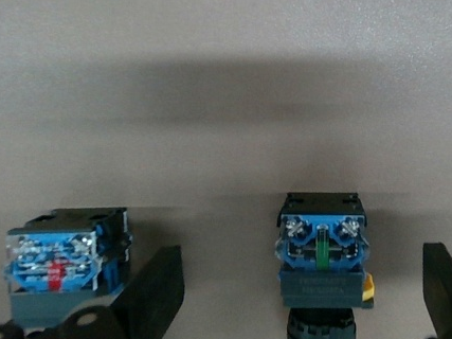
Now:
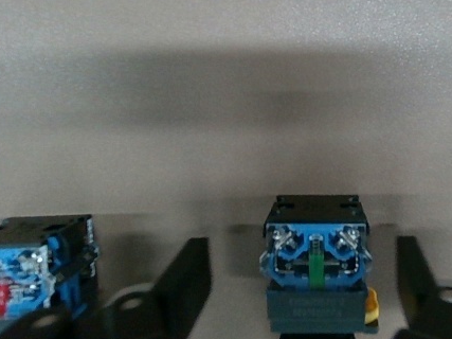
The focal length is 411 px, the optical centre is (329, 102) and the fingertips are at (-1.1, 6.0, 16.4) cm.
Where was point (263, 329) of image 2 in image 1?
[276, 304]
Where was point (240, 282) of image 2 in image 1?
[258, 264]
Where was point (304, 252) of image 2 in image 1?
[312, 239]
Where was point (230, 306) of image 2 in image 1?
[249, 284]
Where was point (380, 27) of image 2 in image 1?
[377, 39]
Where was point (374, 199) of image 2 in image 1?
[371, 195]
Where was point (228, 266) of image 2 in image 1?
[246, 250]
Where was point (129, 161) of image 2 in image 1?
[160, 161]
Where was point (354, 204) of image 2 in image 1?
[354, 200]
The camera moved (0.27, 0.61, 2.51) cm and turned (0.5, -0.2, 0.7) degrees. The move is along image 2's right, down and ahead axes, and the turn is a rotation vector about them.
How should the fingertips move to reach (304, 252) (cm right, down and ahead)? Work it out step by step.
Same point in image 1: (312, 239)
Lens distortion: small
Without the rotation = (312, 239) rotated by (-0.5, 0.2, -0.7) degrees = (315, 243)
Shift in x = 315 - 304 = 11 px
Pixels from centre = 315 - 329 = -14 px
Depth = (focal length · move right - pixels from centre · move ahead) / shift = (411 · 0.27 - (-14) · 2.51) / 11 = (110.97 - (-35.14)) / 11 = 146.11 / 11 = 13.3 cm
Right of the camera = (x - centre x) · depth / focal length = (304 - 329) · 13.3 / 411 = -0.8 cm
Down from the camera = (y - centre y) · depth / focal length = (252 - 102) · 13.3 / 411 = 4.9 cm
Offset = (right, down, depth) - fingertips = (-0.8, 4.9, 13.3) - (-1.1, 6.0, 16.4) = (0.3, -1.1, -3.1) cm
If I closed now, would that point be between the fingertips? maybe
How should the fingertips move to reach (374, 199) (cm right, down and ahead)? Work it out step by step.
Same point in image 1: (371, 195)
Lens distortion: small
Without the rotation = (371, 195) rotated by (-0.5, 0.2, -0.7) degrees = (374, 198)
Shift in y = 198 - 199 = -1 px, too small to triangulate
Depth ≈ 16.1 cm
Right of the camera = (x - centre x) · depth / focal length = (374 - 329) · 16.1 / 411 = 1.8 cm
Down from the camera = (y - centre y) · depth / focal length = (199 - 102) · 16.1 / 411 = 3.8 cm
Offset = (right, down, depth) - fingertips = (1.8, 3.8, 16.1) - (-1.1, 6.0, 16.4) = (2.9, -2.2, -0.3) cm
If I closed now, would that point be between the fingertips? no
